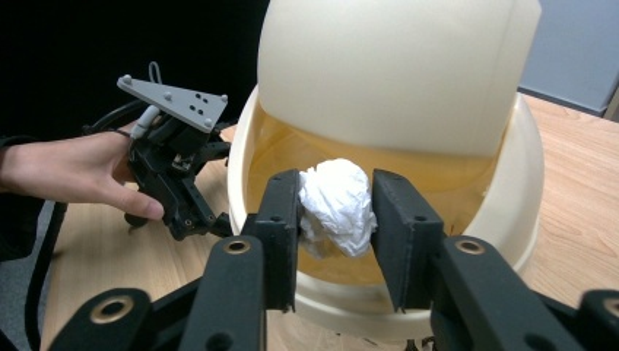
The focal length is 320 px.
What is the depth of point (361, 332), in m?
0.09
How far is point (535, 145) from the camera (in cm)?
10.1
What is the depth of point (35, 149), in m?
0.24
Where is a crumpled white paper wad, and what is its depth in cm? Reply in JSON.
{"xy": [336, 205], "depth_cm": 9.1}
